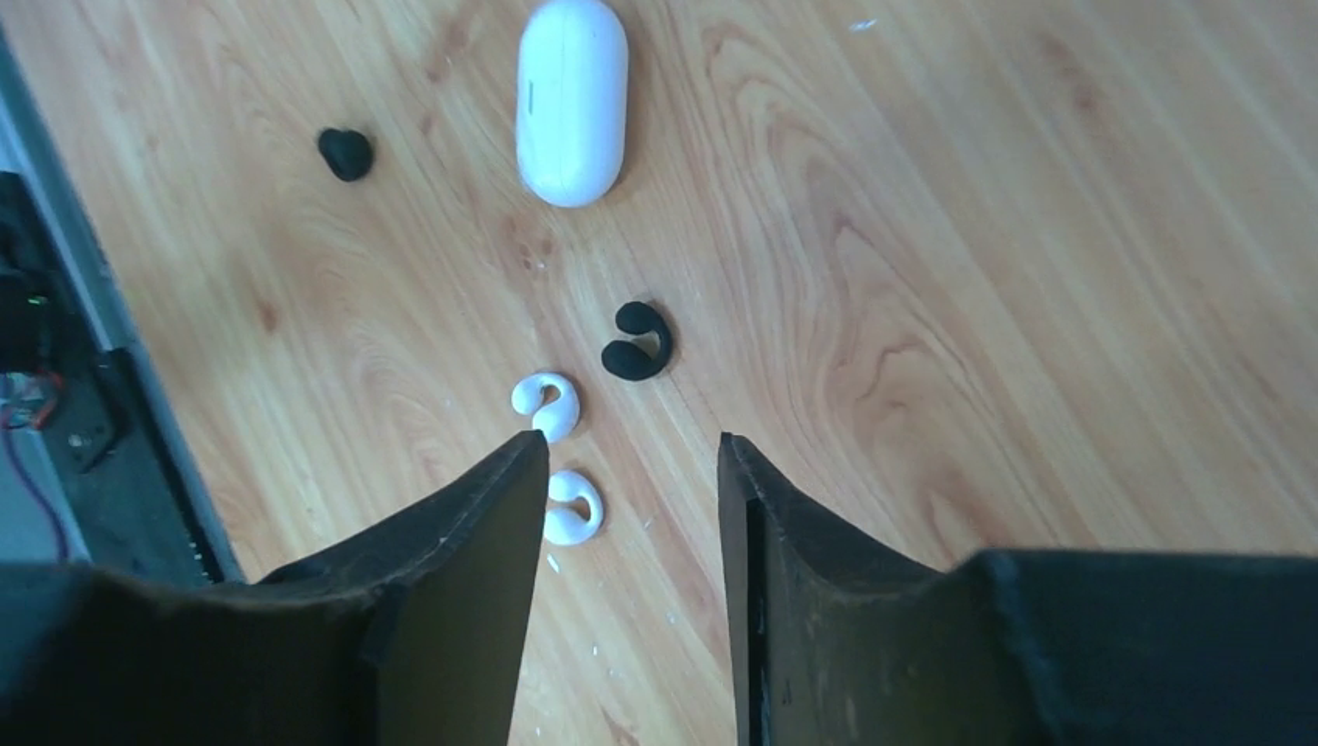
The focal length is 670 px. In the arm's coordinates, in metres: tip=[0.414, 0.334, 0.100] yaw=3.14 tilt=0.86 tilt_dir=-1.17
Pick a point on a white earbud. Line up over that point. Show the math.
White earbud: pixel (564, 415)
Going straight down, the gripper lands at: (741, 398)
Error right in the image ~ -0.067 m
Error up in the image ~ -0.009 m
Image right, in the arm's axes = (cos(yaw), sin(yaw)) = (cos(3.14), sin(3.14)) = (-1.000, 0.002)
Image up, in the arm's axes = (-sin(yaw), cos(yaw)) = (-0.002, -1.000)
Move = error right * image right + error up * image up = -0.067 * (-1.000, 0.002) + (-0.009) * (-0.002, -1.000) = (0.067, 0.009) m
Goal = tip + move = (0.414, 0.334) + (0.067, 0.009) = (0.481, 0.343) m
Length of the move = sqrt(0.067**2 + 0.009**2) = 0.068 m
Lined up before moving (within 0.02 m)? 0.068 >= 0.02, so no
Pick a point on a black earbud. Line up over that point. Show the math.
Black earbud: pixel (638, 319)
Going straight down, the gripper lands at: (741, 398)
Error right in the image ~ -0.035 m
Error up in the image ~ 0.026 m
Image right, in the arm's axes = (cos(yaw), sin(yaw)) = (cos(3.14), sin(3.14)) = (-1.000, 0.002)
Image up, in the arm's axes = (-sin(yaw), cos(yaw)) = (-0.002, -1.000)
Move = error right * image right + error up * image up = -0.035 * (-1.000, 0.002) + 0.026 * (-0.002, -1.000) = (0.035, -0.026) m
Goal = tip + move = (0.414, 0.334) + (0.035, -0.026) = (0.449, 0.308) m
Length of the move = sqrt(0.035**2 + (-0.026)**2) = 0.044 m
Lined up before moving (within 0.02 m)? 0.044 >= 0.02, so no
